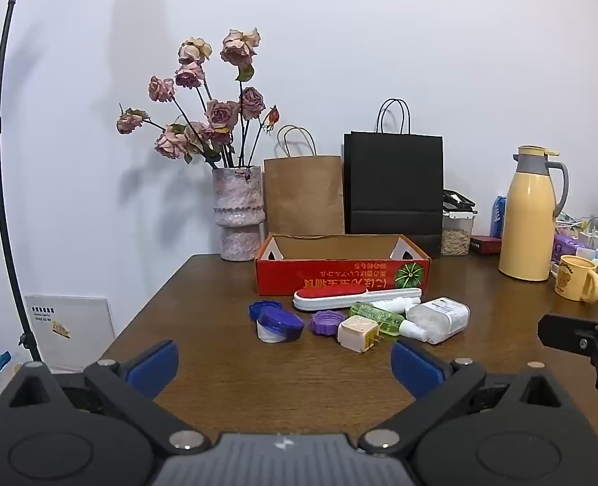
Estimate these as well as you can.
How long would a straight line from the white panel at column 70, row 330 to the red cardboard box at column 343, row 272 be? Answer: 1.05 metres
I need to know if the wooden table at column 207, row 301 is closer than 1.3 metres to the camera. Answer: yep
The white panel at column 70, row 330 or point column 378, row 406: which one is farther away from the camera? Answer: the white panel at column 70, row 330
Find out if the red cardboard box at column 343, row 272 is farther than 0.3 metres from the camera Answer: yep
